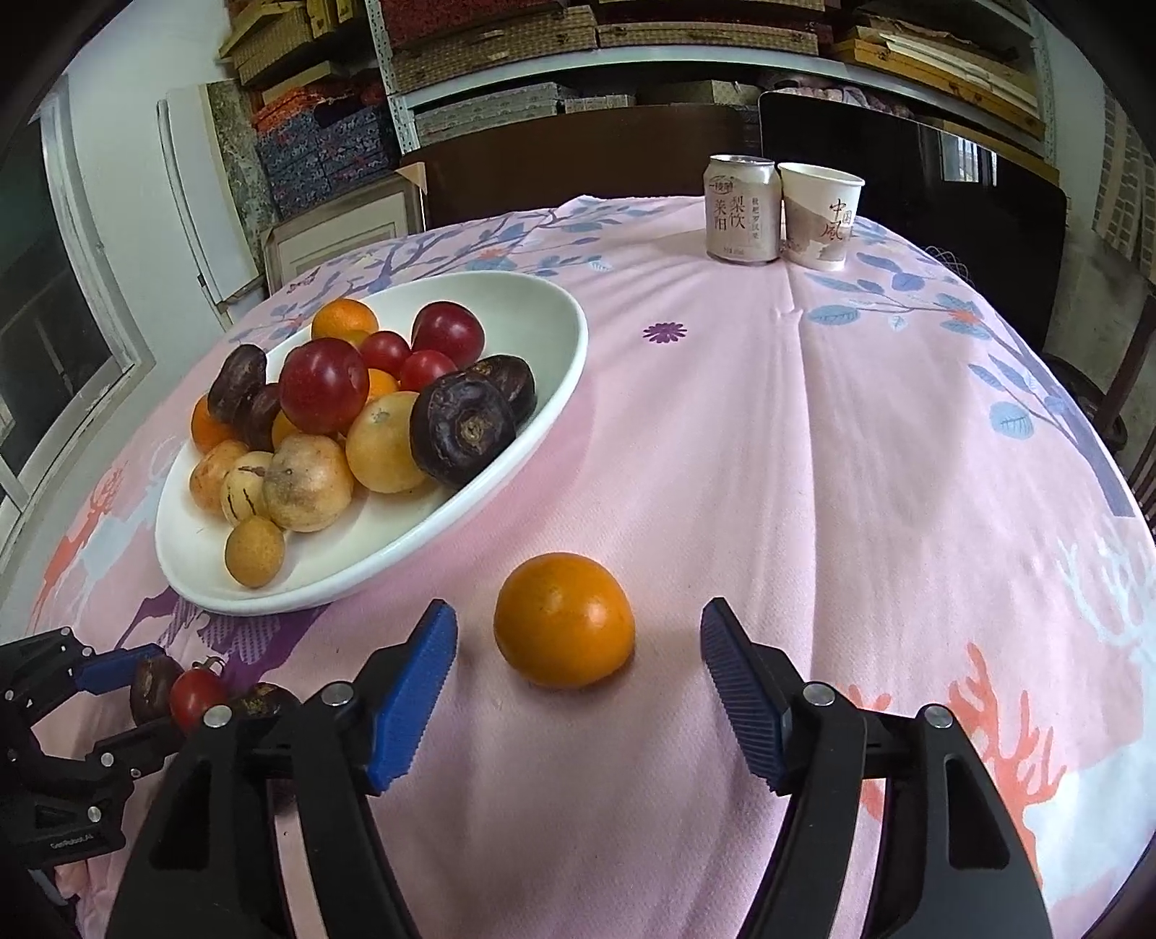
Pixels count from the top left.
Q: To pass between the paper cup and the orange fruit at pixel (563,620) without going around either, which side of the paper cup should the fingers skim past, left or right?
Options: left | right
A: left
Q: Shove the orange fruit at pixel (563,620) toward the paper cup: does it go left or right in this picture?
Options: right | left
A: right
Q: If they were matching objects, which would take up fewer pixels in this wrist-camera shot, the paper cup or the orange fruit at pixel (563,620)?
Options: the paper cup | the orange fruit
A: the paper cup
